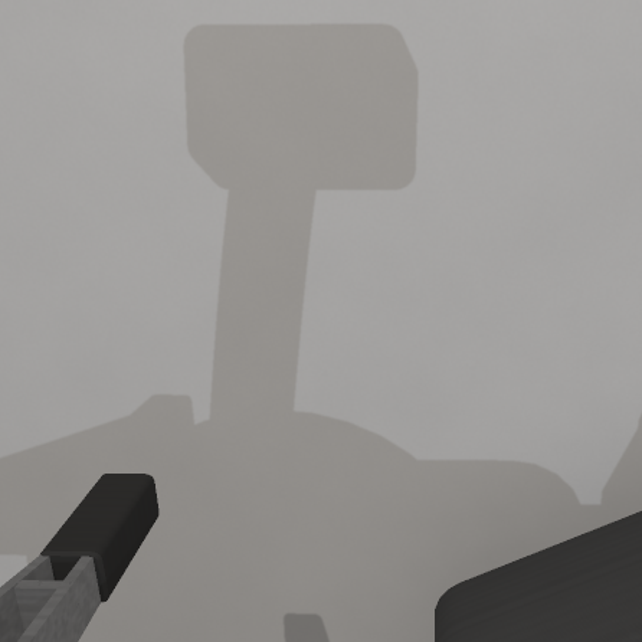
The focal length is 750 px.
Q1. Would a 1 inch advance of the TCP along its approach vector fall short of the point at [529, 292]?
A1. yes

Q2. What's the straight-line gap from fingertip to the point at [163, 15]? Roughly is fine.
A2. 5 inches

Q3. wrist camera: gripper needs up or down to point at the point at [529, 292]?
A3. up

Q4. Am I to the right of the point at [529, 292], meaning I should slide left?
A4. no

